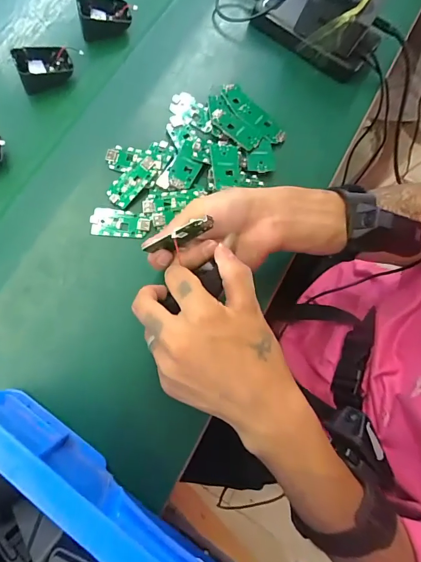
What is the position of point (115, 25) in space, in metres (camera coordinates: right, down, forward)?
(-0.126, -0.328, 0.425)

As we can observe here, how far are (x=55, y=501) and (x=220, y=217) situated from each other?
0.234 metres

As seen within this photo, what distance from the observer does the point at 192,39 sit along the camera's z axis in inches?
18.24

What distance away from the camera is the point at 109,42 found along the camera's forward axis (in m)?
0.445

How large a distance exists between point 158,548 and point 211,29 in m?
0.562

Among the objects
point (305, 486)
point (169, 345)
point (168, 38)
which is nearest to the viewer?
point (169, 345)

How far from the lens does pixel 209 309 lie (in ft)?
0.815

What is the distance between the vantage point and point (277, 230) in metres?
0.330

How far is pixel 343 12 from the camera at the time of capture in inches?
16.73

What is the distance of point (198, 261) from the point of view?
0.306m

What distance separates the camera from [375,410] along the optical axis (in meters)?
0.423

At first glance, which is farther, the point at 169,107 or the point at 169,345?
the point at 169,107

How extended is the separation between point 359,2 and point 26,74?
383 millimetres

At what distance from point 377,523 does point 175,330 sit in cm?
19.4

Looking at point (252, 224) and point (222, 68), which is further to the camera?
point (222, 68)

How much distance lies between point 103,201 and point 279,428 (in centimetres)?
28.0

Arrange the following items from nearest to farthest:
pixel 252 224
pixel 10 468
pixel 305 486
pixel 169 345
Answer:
pixel 10 468 < pixel 169 345 < pixel 305 486 < pixel 252 224

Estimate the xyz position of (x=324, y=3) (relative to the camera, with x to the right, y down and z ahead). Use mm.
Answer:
(120, -319, 426)

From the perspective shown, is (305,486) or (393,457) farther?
(393,457)

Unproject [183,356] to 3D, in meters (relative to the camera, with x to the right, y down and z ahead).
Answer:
(-0.023, 0.050, 0.249)

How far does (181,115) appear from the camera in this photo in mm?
426

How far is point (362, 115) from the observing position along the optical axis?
51.7cm

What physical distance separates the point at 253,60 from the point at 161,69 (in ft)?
0.406
